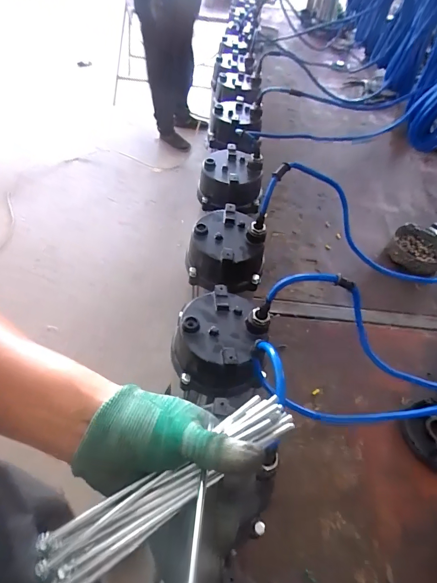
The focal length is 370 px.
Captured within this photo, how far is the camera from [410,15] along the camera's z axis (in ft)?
2.29

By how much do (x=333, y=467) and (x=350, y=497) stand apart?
4.7cm

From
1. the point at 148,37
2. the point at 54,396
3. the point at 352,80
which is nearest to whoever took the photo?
the point at 54,396

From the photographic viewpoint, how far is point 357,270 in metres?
0.85

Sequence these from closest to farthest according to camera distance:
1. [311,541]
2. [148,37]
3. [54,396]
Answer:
[54,396] < [311,541] < [148,37]

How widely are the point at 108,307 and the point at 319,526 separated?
145.1 centimetres

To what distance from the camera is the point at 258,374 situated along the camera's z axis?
41.7cm

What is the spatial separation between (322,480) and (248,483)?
383 mm

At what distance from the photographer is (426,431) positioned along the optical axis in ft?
2.04

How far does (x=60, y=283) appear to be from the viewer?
178.1 centimetres

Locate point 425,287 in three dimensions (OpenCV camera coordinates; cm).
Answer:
(48.0, -1.0, 84.6)

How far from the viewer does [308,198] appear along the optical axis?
3.301 feet

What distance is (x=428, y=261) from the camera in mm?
853

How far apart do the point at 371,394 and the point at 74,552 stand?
0.58 metres

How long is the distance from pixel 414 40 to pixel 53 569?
100.9cm

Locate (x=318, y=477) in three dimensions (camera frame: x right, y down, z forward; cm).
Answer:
(15.9, 29.7, 58.4)

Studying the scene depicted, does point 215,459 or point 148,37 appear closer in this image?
point 215,459

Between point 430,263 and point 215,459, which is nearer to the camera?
point 215,459

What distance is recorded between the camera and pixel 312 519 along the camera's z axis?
55.5cm

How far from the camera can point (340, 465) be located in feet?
1.92

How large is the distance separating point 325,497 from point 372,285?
1.578 feet

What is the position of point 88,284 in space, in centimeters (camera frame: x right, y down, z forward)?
(-64.7, -3.3, 181.9)

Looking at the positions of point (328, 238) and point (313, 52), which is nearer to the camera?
point (328, 238)
